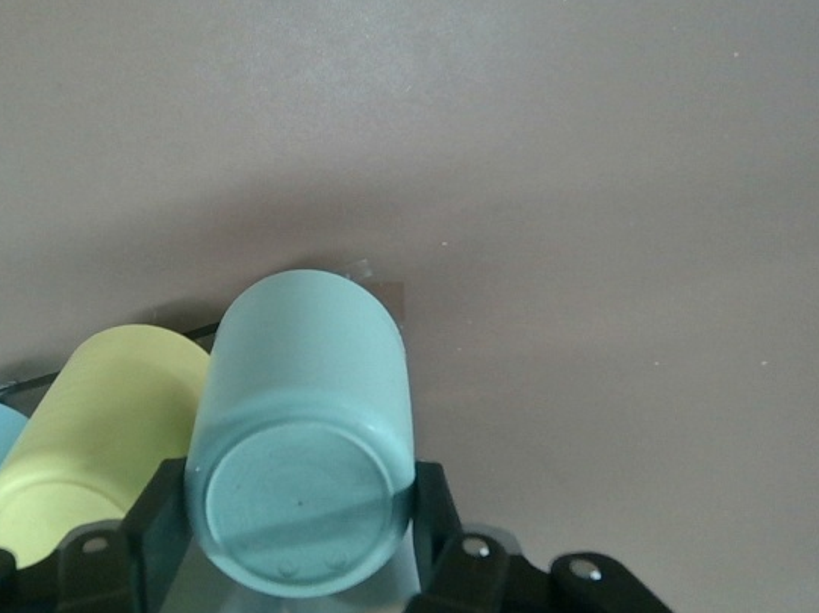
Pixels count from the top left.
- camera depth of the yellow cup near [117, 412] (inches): 7.8
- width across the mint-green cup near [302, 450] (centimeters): 5.4
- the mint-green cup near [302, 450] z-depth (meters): 0.139
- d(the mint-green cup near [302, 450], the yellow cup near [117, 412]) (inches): 3.6
